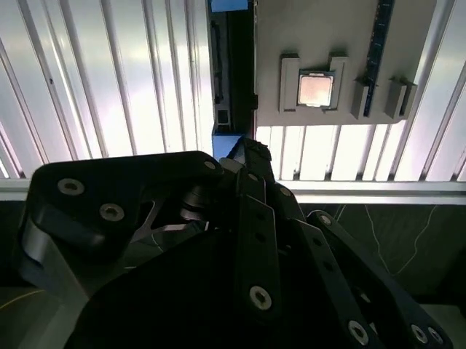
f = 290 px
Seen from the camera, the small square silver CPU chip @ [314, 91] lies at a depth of 29.2 cm.
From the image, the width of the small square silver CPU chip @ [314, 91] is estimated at 3.2 cm.
